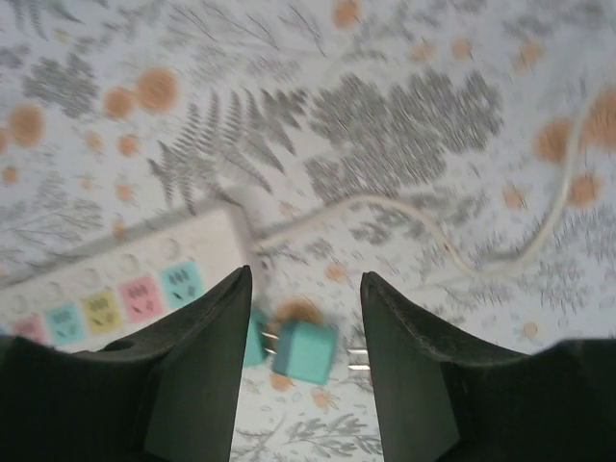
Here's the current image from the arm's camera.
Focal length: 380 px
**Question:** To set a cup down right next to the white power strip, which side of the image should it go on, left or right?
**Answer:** left

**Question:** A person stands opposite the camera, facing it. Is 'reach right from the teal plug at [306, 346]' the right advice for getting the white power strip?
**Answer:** yes

